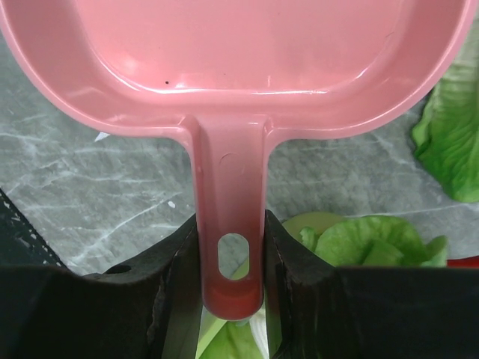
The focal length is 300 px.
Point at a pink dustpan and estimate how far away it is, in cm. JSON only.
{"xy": [232, 78], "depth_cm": 11.9}
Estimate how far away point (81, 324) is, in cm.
4.1
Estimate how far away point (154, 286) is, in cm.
6.1
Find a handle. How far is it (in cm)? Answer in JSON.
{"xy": [228, 156], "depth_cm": 10.6}
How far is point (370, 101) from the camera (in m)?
0.103
